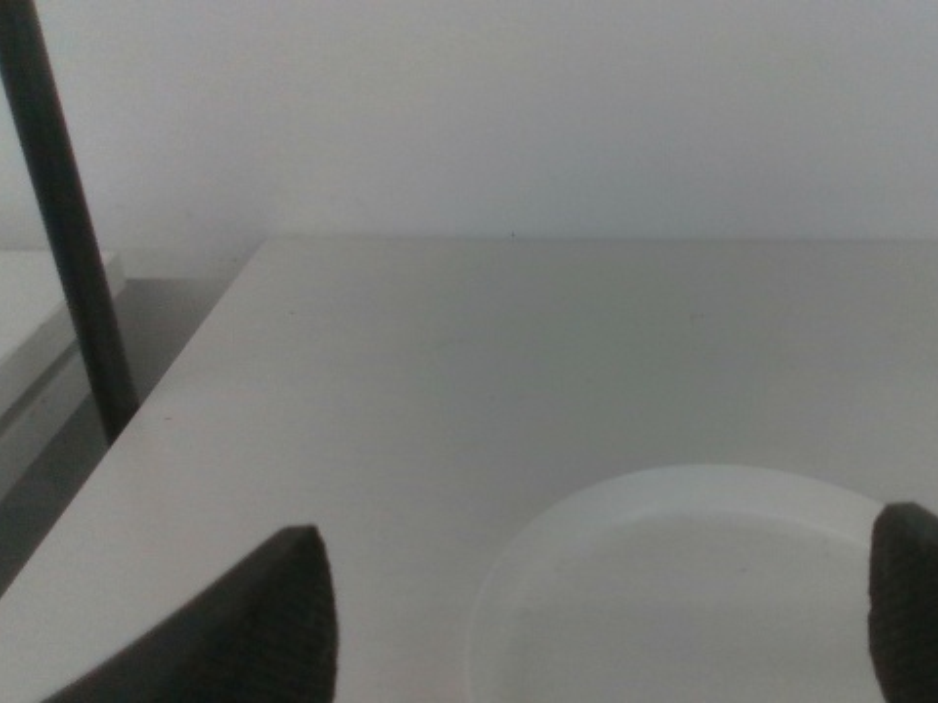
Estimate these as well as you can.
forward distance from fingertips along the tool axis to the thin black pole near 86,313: 30 cm
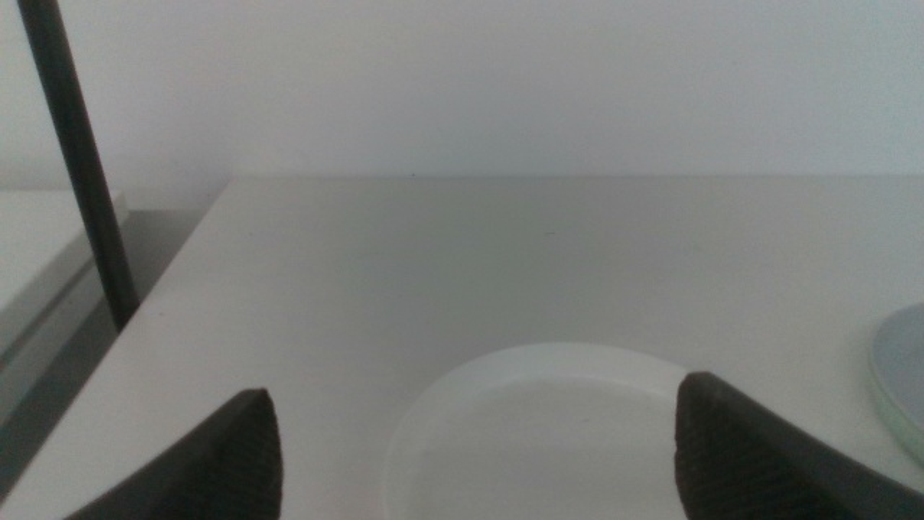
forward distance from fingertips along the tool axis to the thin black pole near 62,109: 28 cm
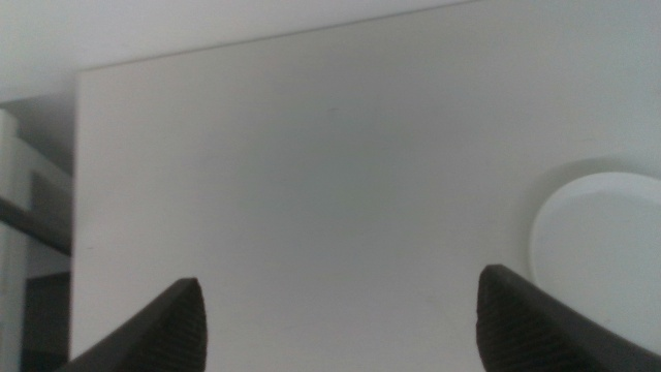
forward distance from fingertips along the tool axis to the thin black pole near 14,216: 27 cm
